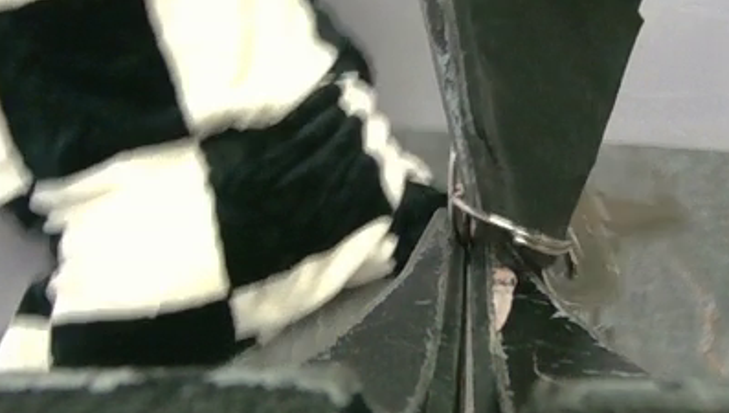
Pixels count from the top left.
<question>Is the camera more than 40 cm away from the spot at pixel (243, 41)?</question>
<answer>Yes.</answer>
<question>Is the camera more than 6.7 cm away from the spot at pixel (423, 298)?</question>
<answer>Yes.</answer>
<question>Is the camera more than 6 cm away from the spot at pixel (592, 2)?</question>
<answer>Yes.</answer>
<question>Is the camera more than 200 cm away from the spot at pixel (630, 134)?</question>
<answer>No.</answer>
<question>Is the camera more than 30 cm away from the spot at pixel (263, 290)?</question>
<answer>Yes.</answer>
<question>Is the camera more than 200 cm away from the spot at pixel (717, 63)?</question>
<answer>No.</answer>
